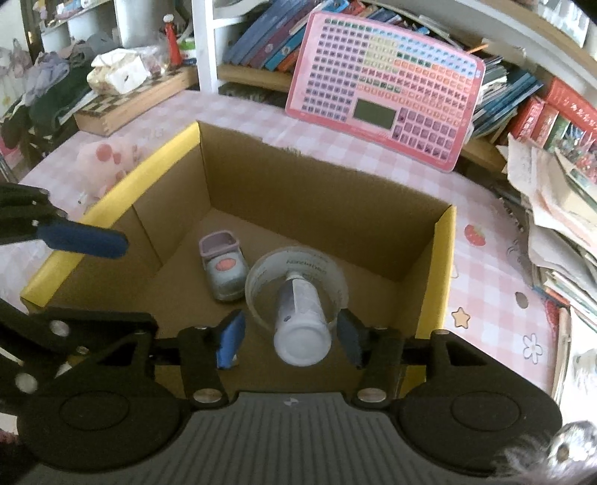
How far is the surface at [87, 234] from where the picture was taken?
around 4.9 inches
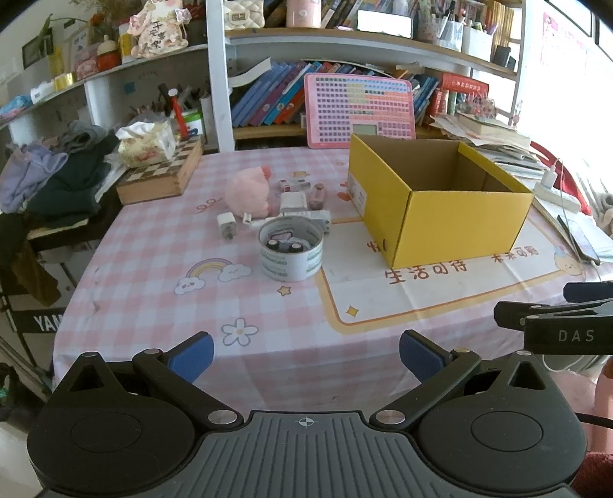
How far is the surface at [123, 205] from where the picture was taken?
around 20.3 inches
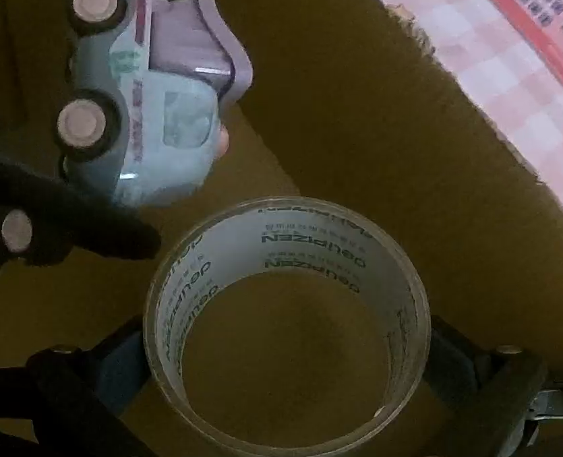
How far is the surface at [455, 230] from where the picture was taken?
around 6.3 inches
